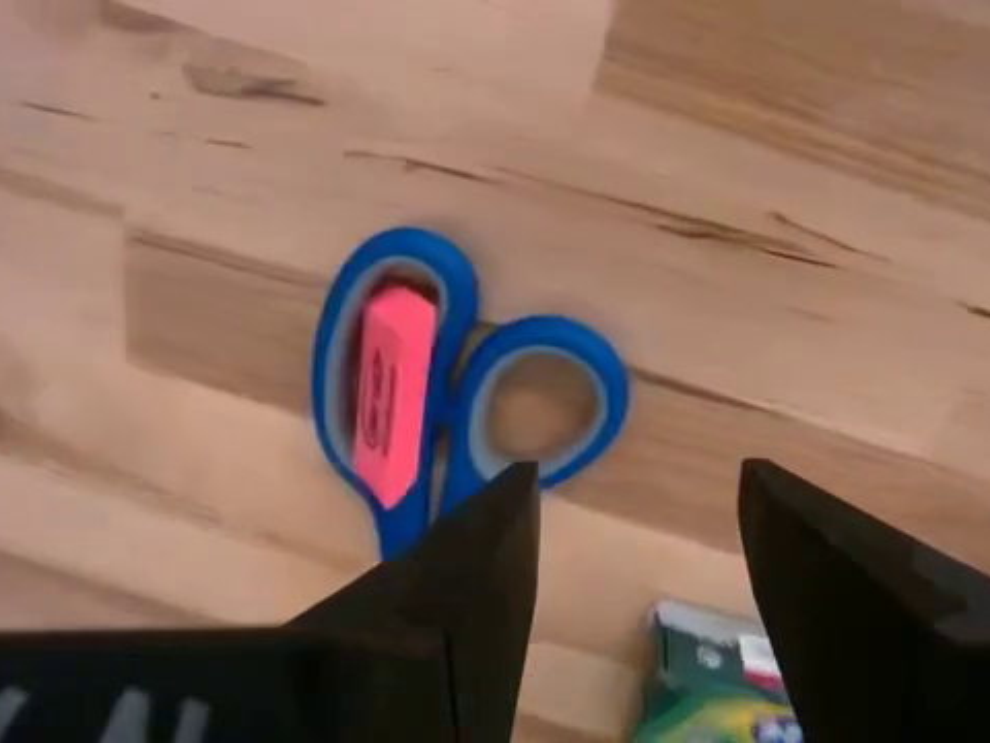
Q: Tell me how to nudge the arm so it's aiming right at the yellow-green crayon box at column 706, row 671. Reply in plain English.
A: You point straight at the yellow-green crayon box at column 706, row 671 after moving 2.3 cm right and 8.9 cm down.
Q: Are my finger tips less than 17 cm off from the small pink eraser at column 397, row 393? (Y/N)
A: Y
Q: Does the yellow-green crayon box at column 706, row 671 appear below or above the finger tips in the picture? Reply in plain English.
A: The yellow-green crayon box at column 706, row 671 appears below the finger tips in the picture.
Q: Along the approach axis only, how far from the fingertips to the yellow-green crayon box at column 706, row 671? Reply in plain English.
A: Along the tool axis, the yellow-green crayon box at column 706, row 671 sits beyond the tool tip by 4.8 cm.
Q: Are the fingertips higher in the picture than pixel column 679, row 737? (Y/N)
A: Y.
